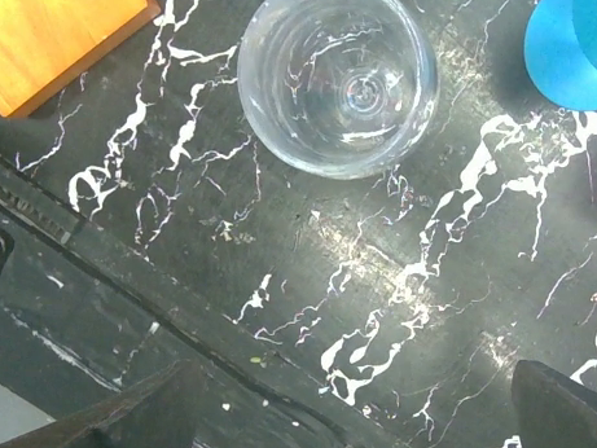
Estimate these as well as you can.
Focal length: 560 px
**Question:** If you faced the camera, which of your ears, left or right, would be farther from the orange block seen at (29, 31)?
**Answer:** left

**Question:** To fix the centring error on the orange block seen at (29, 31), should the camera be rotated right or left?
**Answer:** left

